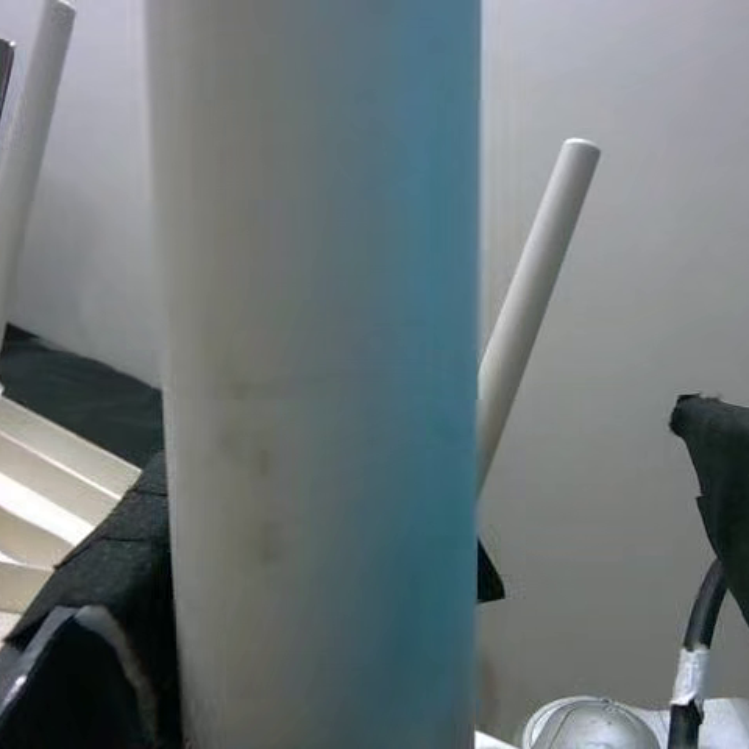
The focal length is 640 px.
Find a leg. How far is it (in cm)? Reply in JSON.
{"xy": [317, 390], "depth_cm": 5.9}
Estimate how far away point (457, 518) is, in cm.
6.8
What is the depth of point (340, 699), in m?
0.061
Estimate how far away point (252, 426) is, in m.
0.059
